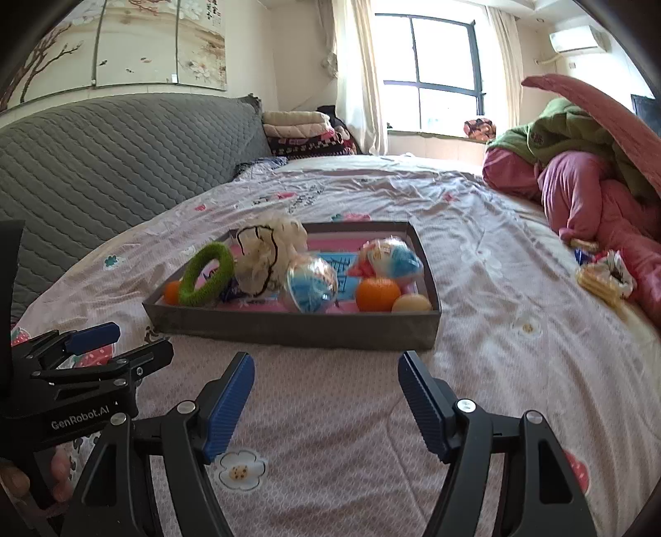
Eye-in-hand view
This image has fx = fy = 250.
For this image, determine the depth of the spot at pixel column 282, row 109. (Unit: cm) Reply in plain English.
In camera coordinates, the spot at pixel column 282, row 109 has a depth of 227.8 cm.

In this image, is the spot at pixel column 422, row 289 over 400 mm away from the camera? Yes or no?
no

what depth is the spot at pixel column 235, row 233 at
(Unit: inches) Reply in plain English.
The camera is separated from the spot at pixel column 235, row 233 by 16.4 in.

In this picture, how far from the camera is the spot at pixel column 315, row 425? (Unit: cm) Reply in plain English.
The spot at pixel column 315, row 425 lies at roughly 14.5 cm from the camera.

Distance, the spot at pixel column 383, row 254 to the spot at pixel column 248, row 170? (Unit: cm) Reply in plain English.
From the spot at pixel column 383, row 254 to the spot at pixel column 248, row 170 it is 95.0 cm.

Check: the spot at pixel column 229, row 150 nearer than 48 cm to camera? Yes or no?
no

